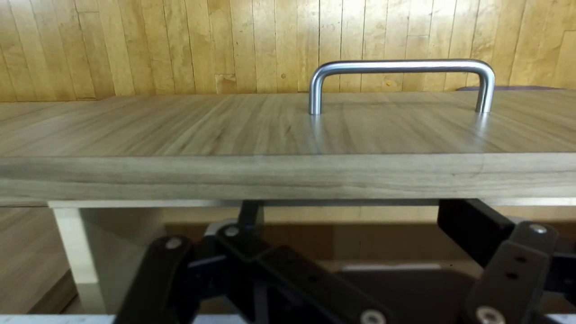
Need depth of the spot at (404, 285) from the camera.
8.7 centimeters, roughly.
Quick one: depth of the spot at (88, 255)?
Looks like 17.2 centimeters.
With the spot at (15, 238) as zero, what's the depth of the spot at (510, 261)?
My estimate is -17.8 centimeters.
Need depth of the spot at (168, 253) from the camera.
10.1 centimeters from the camera.
